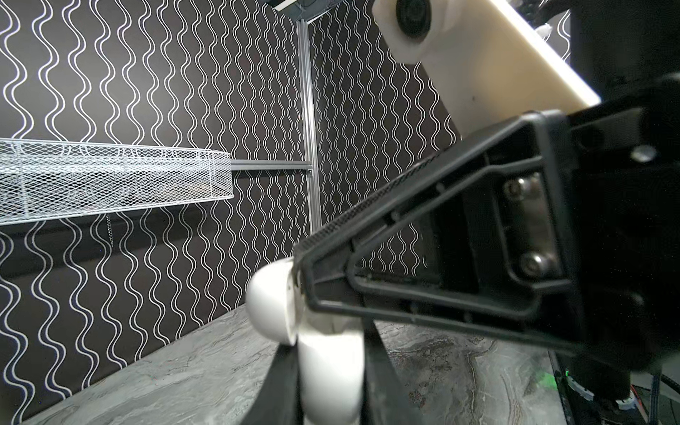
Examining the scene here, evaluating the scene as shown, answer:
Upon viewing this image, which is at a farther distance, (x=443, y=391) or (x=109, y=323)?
(x=109, y=323)

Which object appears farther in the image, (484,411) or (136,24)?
(136,24)

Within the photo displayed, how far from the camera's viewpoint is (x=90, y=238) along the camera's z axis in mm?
481

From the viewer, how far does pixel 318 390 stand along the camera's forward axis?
66 mm

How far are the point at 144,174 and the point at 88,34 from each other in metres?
0.29

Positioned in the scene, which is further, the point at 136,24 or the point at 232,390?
the point at 136,24

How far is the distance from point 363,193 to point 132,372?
752 millimetres

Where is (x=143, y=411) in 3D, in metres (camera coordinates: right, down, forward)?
(-0.319, 0.301, 0.402)

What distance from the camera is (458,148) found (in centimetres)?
7.9

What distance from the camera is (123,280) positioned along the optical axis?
20.75 inches

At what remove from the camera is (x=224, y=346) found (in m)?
0.55

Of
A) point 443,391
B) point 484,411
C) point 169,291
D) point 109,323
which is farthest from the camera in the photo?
point 169,291

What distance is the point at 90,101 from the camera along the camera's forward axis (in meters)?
0.47

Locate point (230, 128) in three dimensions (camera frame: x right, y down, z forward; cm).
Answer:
(-34.5, -24.9, 72.9)

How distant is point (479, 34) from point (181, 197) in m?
0.56

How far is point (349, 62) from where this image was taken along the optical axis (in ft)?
2.81

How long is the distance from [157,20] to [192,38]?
8.3 cm

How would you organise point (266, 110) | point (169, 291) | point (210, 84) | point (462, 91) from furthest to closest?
point (266, 110), point (210, 84), point (169, 291), point (462, 91)

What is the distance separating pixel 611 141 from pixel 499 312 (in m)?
0.05

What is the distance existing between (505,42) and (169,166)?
2.161 ft

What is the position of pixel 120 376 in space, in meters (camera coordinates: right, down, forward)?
(-0.430, 0.298, 0.478)

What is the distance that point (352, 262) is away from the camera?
7.1cm

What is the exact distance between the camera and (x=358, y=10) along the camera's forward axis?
0.80 metres
